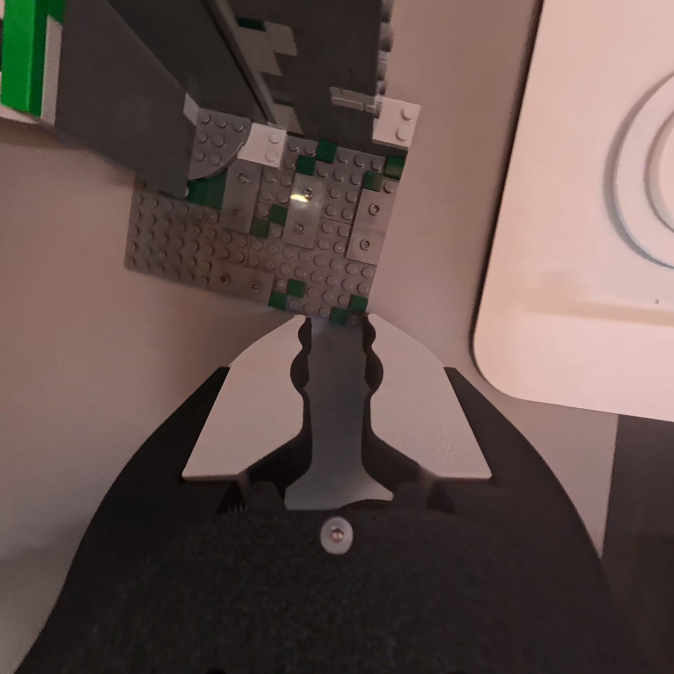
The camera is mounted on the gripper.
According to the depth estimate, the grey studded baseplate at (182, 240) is 0.14 metres from the camera.
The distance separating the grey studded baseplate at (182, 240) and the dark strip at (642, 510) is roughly 0.28 metres.
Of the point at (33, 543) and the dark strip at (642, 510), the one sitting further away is the point at (33, 543).
